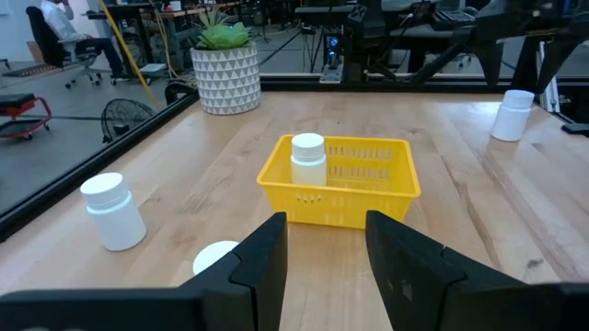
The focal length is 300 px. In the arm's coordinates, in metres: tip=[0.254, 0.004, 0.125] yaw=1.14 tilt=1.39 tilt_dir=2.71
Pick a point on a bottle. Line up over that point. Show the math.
Bottle: at (308, 160)
Spot straight below the gripper: below the picture
Error right in the picture ~ -0.001 m
Error up in the picture ~ 0.182 m
Picture right, in the arm's axes = (cos(yaw), sin(yaw)) = (cos(1.14), sin(1.14)) = (0.418, 0.909)
Picture up, in the arm's axes = (-sin(yaw), cos(yaw)) = (-0.909, 0.418)
Move = error right * picture right + error up * picture up = -0.001 * (0.418, 0.909) + 0.182 * (-0.909, 0.418) = (-0.166, 0.075) m
Target = tip + move = (0.254, 0.004) + (-0.166, 0.075) = (0.088, 0.079) m
Length of the move = sqrt((-0.166)**2 + 0.075**2) = 0.182 m
Lined up to begin with (within 0.02 m)? 0.182 >= 0.02, so no
